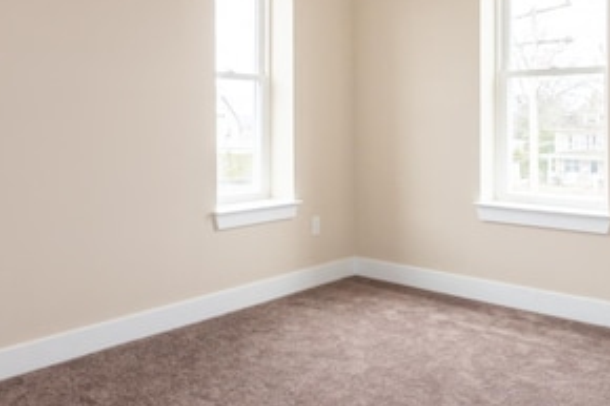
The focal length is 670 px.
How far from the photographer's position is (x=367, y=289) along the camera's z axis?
4.80m

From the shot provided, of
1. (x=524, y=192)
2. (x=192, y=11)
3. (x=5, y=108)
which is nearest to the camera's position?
(x=5, y=108)

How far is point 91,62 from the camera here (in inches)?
127

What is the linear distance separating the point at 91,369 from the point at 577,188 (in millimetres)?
2967

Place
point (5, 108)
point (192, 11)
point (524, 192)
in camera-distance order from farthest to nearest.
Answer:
point (524, 192) > point (192, 11) > point (5, 108)

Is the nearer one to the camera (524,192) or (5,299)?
(5,299)

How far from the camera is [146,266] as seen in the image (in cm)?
364

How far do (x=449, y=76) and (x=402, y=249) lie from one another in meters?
1.25

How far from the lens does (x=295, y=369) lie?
3283 mm

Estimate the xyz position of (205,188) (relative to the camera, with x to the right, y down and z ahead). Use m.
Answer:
(-0.60, -0.09, 3.95)

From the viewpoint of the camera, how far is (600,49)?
4.10 m

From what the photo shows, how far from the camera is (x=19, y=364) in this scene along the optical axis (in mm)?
3060

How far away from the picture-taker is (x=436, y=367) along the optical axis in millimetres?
3393

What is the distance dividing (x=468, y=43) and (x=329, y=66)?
0.95 m

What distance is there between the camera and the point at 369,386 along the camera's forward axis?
10.3 ft

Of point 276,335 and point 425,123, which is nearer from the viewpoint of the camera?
point 276,335

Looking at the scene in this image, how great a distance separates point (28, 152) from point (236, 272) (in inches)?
63.8

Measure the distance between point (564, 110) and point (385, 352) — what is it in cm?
191

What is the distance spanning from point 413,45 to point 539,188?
1244 mm

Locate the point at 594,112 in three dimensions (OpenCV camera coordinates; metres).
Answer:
(1.67, -0.55, 4.16)

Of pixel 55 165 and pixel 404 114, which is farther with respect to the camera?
pixel 404 114

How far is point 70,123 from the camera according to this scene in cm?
318

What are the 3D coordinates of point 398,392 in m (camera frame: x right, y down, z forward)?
(0.38, 0.80, 3.08)
